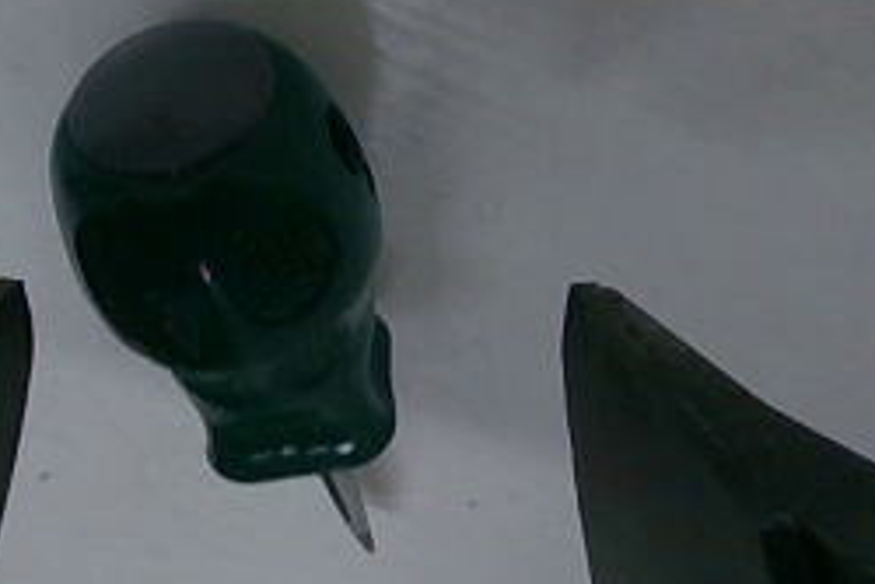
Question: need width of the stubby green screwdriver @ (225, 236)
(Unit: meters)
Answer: 0.029

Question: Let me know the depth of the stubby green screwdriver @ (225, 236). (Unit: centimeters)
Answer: 13.5

